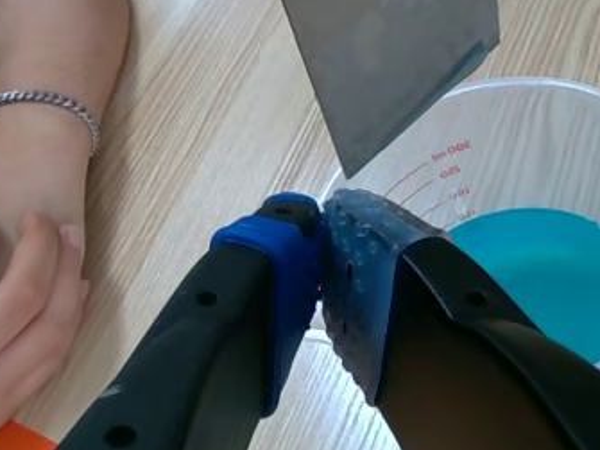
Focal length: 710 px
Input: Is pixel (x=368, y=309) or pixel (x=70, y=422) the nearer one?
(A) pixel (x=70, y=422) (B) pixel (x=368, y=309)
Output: B
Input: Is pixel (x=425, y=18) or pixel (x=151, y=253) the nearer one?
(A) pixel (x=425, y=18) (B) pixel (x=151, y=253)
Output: A
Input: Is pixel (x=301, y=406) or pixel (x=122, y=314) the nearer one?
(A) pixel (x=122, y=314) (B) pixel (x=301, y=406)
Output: B
